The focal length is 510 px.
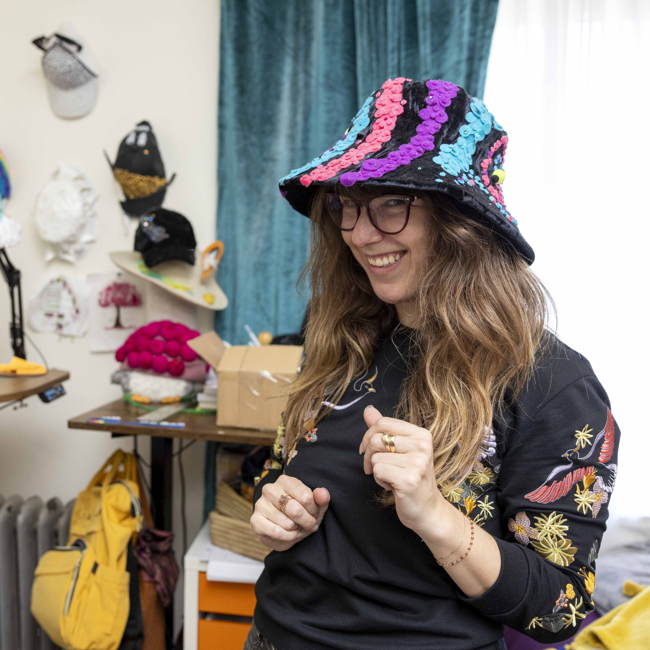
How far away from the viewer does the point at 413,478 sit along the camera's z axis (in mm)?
592

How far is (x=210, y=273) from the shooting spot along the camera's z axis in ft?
6.44

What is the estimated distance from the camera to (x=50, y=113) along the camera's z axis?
214cm

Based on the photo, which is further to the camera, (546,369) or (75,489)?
(75,489)

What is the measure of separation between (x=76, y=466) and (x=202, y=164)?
1425mm

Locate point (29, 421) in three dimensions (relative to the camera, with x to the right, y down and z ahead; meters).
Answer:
(-1.31, 0.43, 2.24)

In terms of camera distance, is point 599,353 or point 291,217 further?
point 291,217

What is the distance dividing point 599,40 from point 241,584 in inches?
78.1

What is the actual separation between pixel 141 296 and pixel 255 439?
95 centimetres

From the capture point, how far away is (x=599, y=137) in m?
1.58

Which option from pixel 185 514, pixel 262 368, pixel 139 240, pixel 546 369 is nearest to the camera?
pixel 546 369

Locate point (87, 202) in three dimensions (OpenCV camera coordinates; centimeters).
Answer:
(-97, -50, 208)

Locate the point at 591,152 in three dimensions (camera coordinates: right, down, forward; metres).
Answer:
(0.83, -0.54, 1.58)

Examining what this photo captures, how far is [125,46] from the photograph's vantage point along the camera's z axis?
6.79ft

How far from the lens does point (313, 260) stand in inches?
41.8

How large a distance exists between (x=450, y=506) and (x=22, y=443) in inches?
87.1

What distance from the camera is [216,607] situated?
4.97ft

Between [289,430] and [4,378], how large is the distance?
1.12 meters

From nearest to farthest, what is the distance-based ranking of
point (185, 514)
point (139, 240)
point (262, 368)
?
point (262, 368), point (139, 240), point (185, 514)

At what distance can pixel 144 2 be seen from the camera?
2051 millimetres

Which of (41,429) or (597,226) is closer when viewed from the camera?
(597,226)

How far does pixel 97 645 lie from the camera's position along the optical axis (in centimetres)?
148

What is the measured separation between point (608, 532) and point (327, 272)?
126 centimetres
